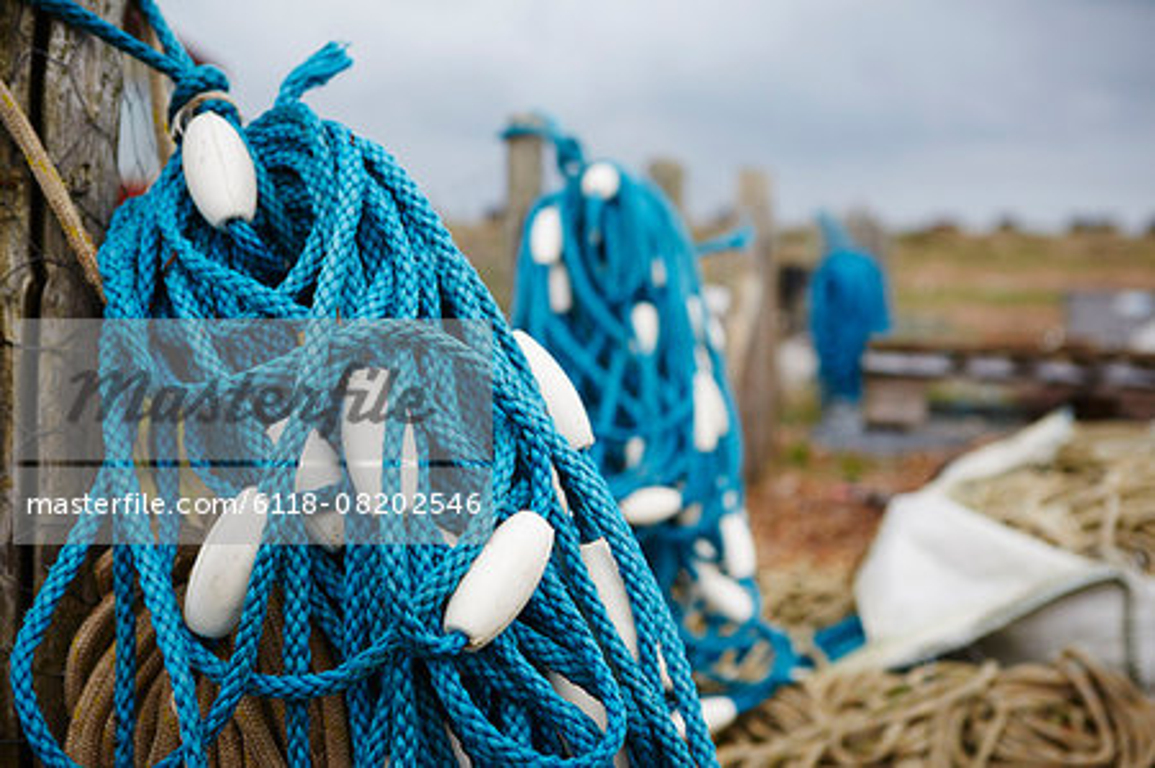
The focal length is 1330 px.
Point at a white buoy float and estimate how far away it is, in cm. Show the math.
Pixel: (224, 568)
Edges: (201, 635), (255, 489)
Size in pixels = sqrt((255 - 201)^2 + (635 - 489)^2) = 156 px
Physical size ≈ 15.0 cm
Depth = focal length * physical size / size in pixels = 1330 * 15.0 / 156 = 127.9 cm
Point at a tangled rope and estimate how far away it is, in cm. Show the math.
Pixel: (653, 401)
Edges: (545, 119), (750, 705)
Size in pixels = sqrt((750 - 545)^2 + (705 - 119)^2) = 621 px
Physical size ≈ 81.9 cm
Depth = focal length * physical size / size in pixels = 1330 * 81.9 / 621 = 175.4 cm
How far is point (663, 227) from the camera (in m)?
1.775
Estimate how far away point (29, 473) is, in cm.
136.0
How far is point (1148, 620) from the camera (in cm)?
178.9
